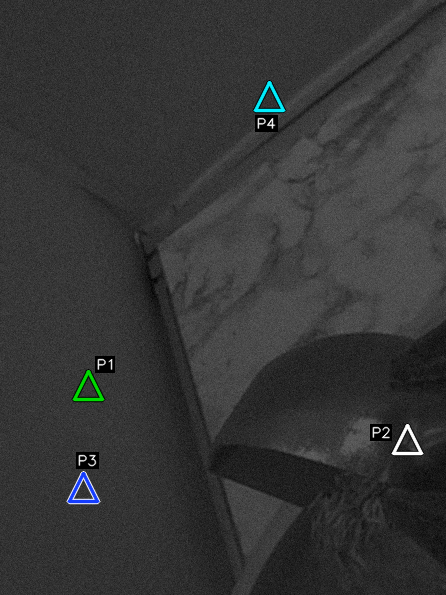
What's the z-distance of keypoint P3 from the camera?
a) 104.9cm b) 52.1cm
b)

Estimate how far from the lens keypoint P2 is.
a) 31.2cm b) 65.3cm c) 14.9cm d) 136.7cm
c)

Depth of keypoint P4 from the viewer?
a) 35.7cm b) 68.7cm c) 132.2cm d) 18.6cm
b)

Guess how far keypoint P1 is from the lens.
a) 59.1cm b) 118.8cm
a)

